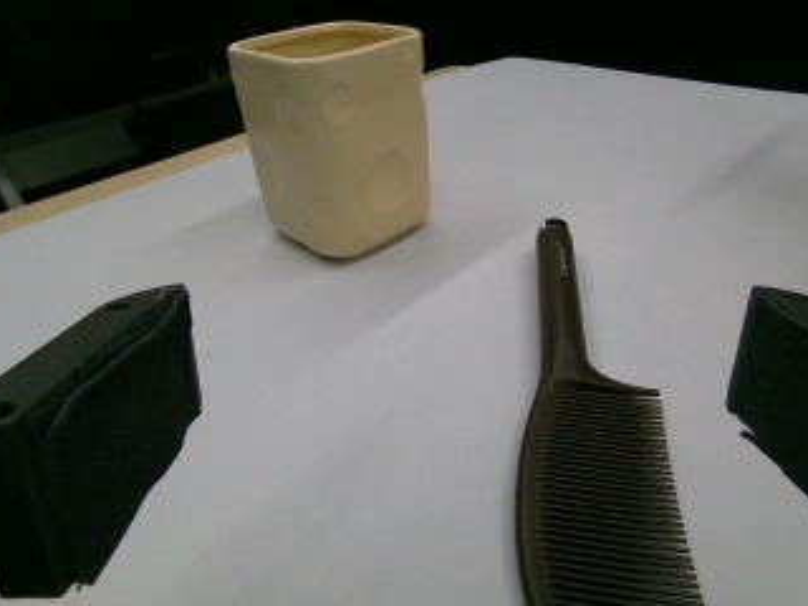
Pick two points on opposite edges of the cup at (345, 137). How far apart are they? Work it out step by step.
Actual span ≈ 9.5 cm
Endpoints: (254, 155), (425, 123)
Apparent span = √((425 - 254)² + (155 - 123)²) = 174 px
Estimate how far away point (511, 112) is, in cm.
51.3
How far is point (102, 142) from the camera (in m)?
1.546
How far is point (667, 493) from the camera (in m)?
0.180
